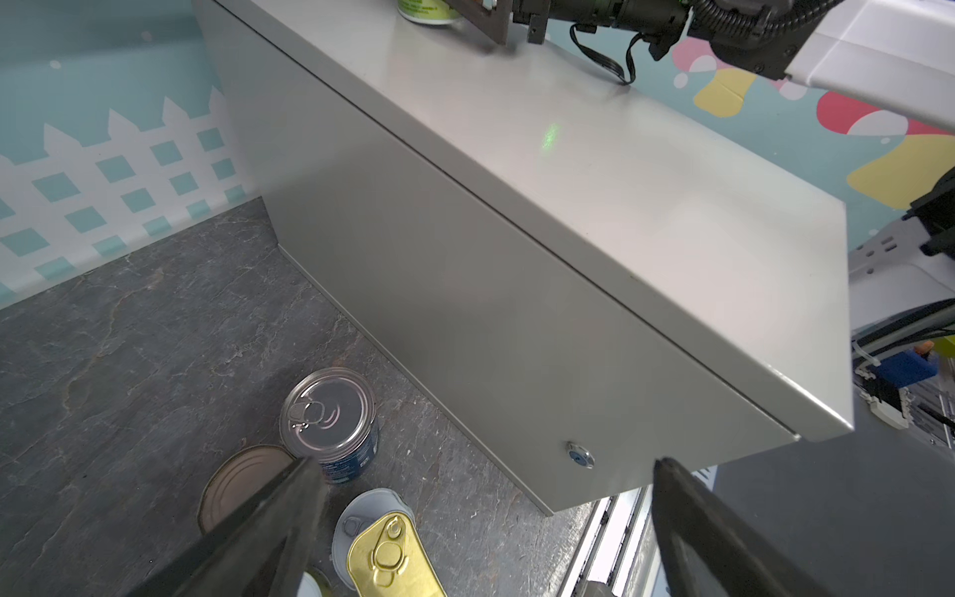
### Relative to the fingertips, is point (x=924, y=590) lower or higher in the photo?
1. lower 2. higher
1

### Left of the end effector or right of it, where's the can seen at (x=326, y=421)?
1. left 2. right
1

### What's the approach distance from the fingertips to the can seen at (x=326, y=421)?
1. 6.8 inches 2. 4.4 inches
1

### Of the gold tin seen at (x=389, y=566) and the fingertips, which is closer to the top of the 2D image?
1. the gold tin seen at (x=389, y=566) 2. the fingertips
2

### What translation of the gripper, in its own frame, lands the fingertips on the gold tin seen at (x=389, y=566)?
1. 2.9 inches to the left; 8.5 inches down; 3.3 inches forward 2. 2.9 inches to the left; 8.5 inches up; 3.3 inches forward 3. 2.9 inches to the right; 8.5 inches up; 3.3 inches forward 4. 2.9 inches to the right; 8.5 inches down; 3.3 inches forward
1

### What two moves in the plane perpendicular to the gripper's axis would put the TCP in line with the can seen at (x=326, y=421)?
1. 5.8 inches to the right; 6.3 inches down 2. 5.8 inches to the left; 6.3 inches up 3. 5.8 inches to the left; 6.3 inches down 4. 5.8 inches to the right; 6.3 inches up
3

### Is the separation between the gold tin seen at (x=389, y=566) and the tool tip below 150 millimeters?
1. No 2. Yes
1

